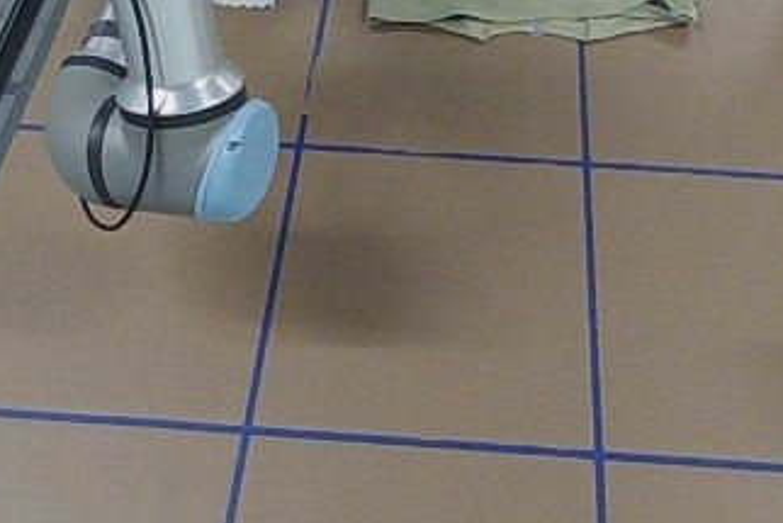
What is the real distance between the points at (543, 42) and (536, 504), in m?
0.685
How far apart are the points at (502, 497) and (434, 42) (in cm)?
67.5
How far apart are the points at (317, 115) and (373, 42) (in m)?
0.159
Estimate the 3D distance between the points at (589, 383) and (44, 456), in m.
0.624
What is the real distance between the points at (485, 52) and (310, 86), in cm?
26.7
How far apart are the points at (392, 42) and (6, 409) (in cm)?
72.0
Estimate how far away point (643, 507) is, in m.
0.970
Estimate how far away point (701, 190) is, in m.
1.216
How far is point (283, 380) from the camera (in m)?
1.054
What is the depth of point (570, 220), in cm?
118.3
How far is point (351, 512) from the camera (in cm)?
96.8
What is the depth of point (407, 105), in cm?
129.5
